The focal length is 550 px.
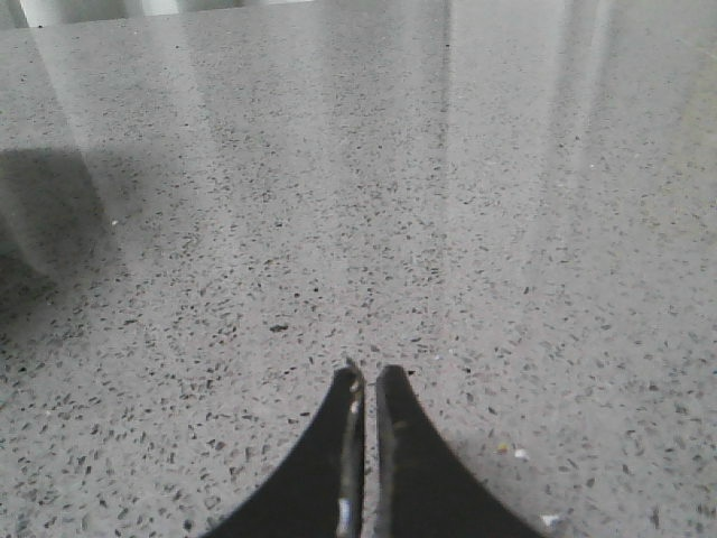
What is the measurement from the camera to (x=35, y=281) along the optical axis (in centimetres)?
22.3

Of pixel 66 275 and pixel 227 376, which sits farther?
pixel 66 275

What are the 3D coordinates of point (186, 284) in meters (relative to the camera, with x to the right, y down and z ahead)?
(-0.069, 0.010, 0.215)

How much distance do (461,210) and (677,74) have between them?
0.22 meters

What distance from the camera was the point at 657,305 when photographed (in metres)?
0.19

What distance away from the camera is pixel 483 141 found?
298 mm

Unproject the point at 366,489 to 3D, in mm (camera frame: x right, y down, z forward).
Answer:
(1, 38, 91)

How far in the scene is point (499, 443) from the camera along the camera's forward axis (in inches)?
5.91

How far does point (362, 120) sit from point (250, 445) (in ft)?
0.74

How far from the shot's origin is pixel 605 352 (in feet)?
0.57

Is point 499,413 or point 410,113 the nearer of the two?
point 499,413

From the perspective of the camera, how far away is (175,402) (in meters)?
0.17

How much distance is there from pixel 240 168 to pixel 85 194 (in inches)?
3.04

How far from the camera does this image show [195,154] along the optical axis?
0.31 meters

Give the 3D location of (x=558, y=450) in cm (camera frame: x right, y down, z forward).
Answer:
(5.2, 5.1, 14.8)

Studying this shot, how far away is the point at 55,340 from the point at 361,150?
0.17 meters

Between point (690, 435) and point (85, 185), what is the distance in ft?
0.93

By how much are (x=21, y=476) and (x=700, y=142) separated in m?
0.32

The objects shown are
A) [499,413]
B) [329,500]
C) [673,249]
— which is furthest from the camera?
[673,249]

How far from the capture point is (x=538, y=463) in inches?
5.70

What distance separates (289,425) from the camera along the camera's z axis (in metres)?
0.16

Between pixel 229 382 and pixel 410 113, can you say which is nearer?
pixel 229 382

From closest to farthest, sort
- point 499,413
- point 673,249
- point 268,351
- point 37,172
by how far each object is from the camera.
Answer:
point 499,413
point 268,351
point 673,249
point 37,172
